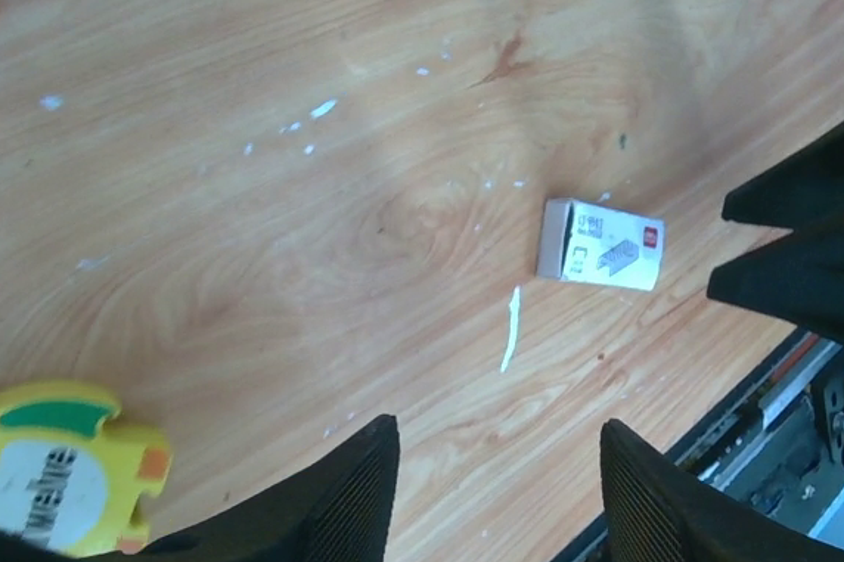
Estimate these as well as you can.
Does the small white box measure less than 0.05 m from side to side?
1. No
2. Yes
2.

